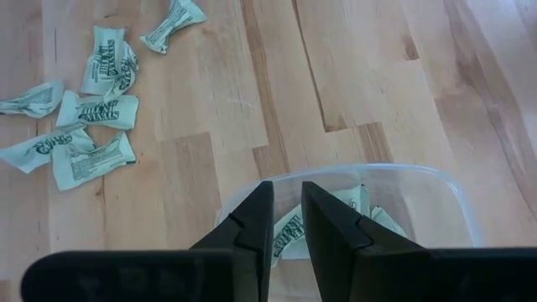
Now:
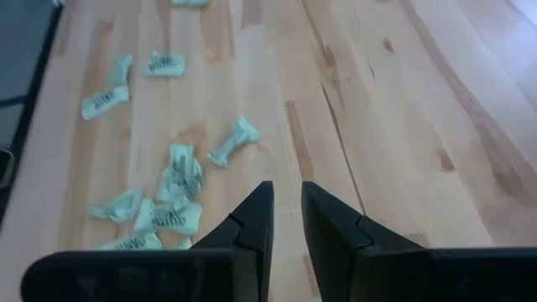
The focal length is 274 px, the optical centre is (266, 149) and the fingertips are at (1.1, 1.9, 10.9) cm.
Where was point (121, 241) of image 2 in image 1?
[42, 138]
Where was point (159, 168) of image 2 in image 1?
[82, 55]
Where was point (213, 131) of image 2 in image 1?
[148, 11]
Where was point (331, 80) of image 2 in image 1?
out of view
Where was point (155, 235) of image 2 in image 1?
[84, 131]
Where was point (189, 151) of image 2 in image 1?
[118, 35]
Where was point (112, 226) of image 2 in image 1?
[29, 123]
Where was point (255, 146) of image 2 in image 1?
[199, 30]
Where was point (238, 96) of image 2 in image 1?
out of view
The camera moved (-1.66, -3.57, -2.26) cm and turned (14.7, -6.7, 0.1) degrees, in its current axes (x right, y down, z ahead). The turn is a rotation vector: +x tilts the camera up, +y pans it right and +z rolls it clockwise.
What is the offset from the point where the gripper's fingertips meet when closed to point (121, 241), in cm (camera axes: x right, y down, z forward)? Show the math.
Match in image 1: (42, 138)
Lens distortion: small
Corrected for the turn = (42, 138) rotated by (-14.7, 6.7, -0.1) degrees = (87, 208)
Disparity in x = 87 - 121 = -34 px
Pixels from centre = 87 - 266 = -179 px
Depth = (focal length × move right - pixels from centre × move ahead) / disparity = (274 × (-1.66) - (-179) × (-2.26)) / (-34) = (-454.84 - 404.54) / (-34) = -859.38 / (-34) = 25.3 cm
Right of the camera ≈ -13.5 cm
Down from the camera ≈ 8.6 cm
Offset = (right, down, depth) - fingertips = (-13.5, 8.6, 25.3) - (1.1, 1.9, 10.9) = (-14.6, 6.7, 14.4) cm
Between the fingers? no
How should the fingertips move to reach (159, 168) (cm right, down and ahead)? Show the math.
Match in image 1: (82, 55)
Lens distortion: small
Corrected for the turn = (82, 55) rotated by (-14.7, 6.7, -0.1) degrees = (133, 133)
Disparity in y = 133 - 168 = -35 px
Pixels from centre = 133 - 149 = -16 px
Depth = (focal length × move down - pixels from centre × move ahead) / disparity = (274 × (-3.57) - (-16) × (-2.26)) / (-35) = (-978.18 - 36.16) / (-35) = -1014.34 / (-35) = 29.0 cm
Right of the camera = (x - centre x) × depth / focal length = (159 - 266) × 29.0 / 274 = -11.3 cm
Down from the camera = (y - centre y) × depth / focal length = (168 - 149) × 29.0 / 274 = 2.0 cm
Offset = (right, down, depth) - fingertips = (-11.3, 2.0, 29.0) - (1.1, 1.9, 10.9) = (-12.4, 0.1, 18.1) cm
Between the fingers? no
